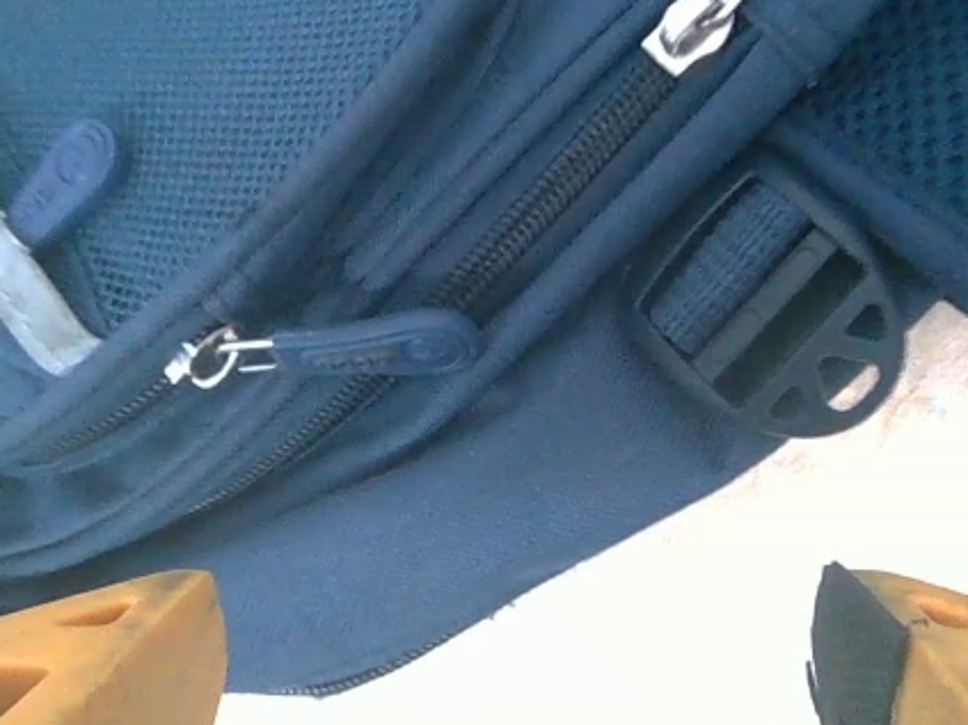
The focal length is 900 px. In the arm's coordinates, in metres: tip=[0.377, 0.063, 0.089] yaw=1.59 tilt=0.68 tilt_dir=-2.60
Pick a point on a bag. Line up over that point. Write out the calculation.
Bag: pixel (346, 195)
Going straight down, the gripper lands at: (684, 515)
Offset right in the image: about -0.034 m
Offset up in the image: about 0.050 m
Image right, in the arm's axes = (cos(yaw), sin(yaw)) = (cos(1.59), sin(1.59)) = (-0.019, 1.000)
Image up, in the arm's axes = (-sin(yaw), cos(yaw)) = (-1.000, -0.019)
Move = offset right * image right + offset up * image up = -0.034 * (-0.019, 1.000) + 0.050 * (-1.000, -0.019) = (-0.049, -0.035) m
Target = tip + move = (0.377, 0.063) + (-0.049, -0.035) = (0.328, 0.028) m
Distance to move = sqrt((-0.049)^2 + (-0.035)^2) = 0.060 m
Lined up before the move (within 0.02 m)? 0.060 >= 0.02, so no
